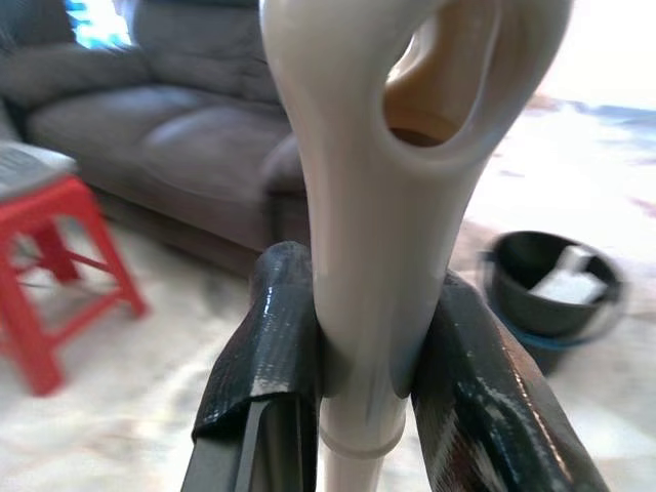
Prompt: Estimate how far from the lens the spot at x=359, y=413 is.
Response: 3.3 inches

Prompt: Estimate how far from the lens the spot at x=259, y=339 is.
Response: 2.5 inches

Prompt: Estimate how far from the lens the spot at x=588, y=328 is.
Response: 36.0 inches

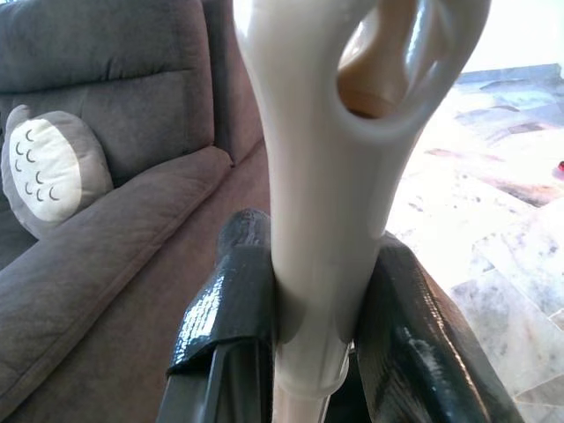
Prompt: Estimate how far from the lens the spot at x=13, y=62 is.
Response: 34.8 inches

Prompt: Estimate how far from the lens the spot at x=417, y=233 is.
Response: 49.2 inches

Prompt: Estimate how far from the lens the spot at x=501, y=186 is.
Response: 54.5 inches

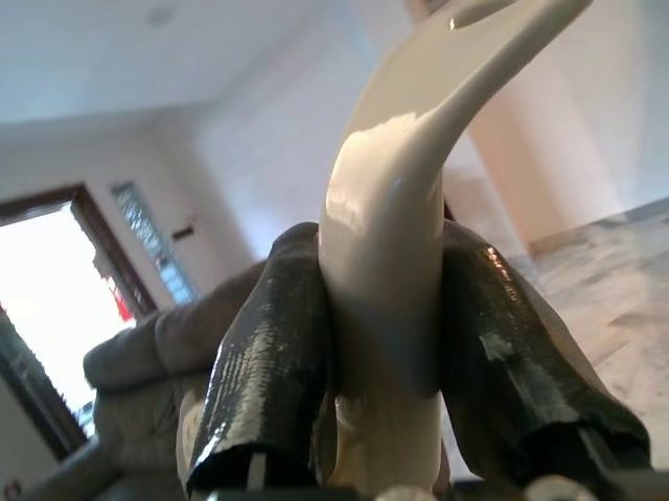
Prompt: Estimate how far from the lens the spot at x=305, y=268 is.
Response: 2.7 inches

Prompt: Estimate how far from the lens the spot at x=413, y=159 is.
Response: 2.3 inches

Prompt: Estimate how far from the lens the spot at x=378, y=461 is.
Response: 3.2 inches

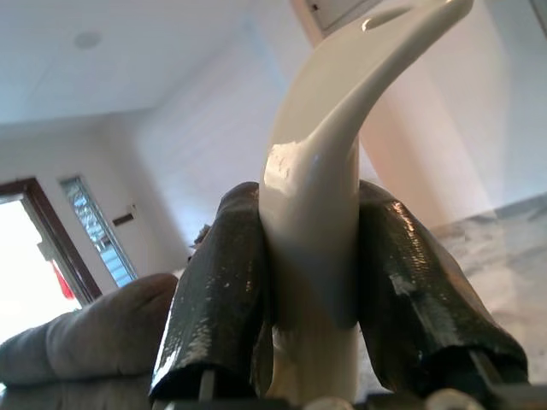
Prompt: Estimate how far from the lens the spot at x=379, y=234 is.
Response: 2.6 inches

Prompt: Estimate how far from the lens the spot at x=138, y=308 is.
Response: 31.2 inches

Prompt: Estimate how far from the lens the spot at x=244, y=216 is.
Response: 2.8 inches

